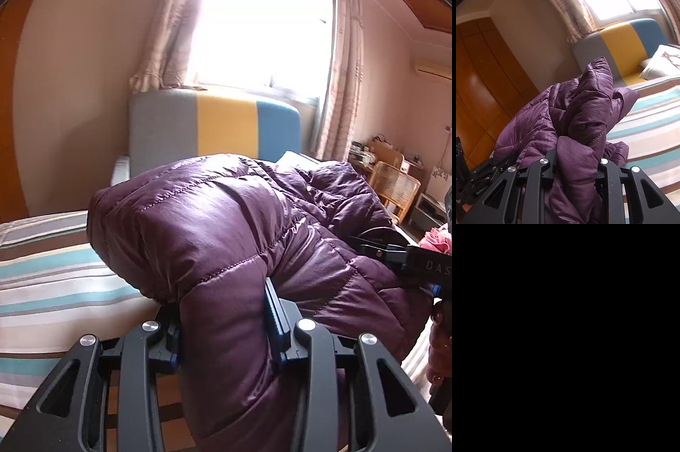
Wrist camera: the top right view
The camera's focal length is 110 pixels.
Input: Determine whether the point at column 552, row 154 is positioned at a distance of less than 4 centimetres from the camera.
Output: no
Input: Compare the point at column 569, row 179 with the point at column 534, row 117: which one is closer to the camera?
Output: the point at column 569, row 179
Input: Tell me the distance from the viewpoint to the point at column 539, row 53. Roughly is fine. Write numbers in words.
Output: one hundred forty-one centimetres
Input: dist the point at column 552, row 154 to the point at column 534, row 117? Roughly is fine. Write numbers in words.
Output: seven centimetres
Input: Which of the point at column 566, row 160 or the point at column 654, row 93 is the shorter distance from the camera?
Output: the point at column 566, row 160
